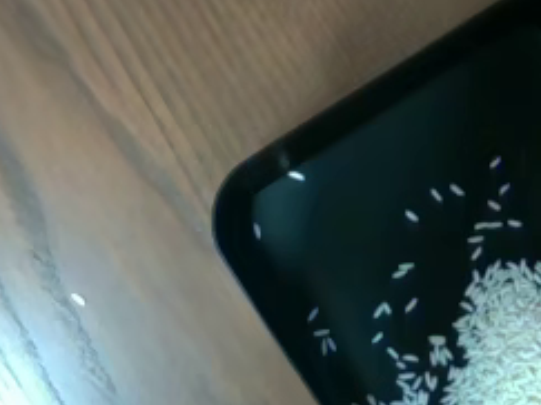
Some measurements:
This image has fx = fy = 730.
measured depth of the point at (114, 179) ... 29.8 cm
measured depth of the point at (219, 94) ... 30.5 cm
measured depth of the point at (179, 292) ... 29.7 cm
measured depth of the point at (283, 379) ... 29.7 cm
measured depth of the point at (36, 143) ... 29.7 cm
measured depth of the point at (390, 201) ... 30.5 cm
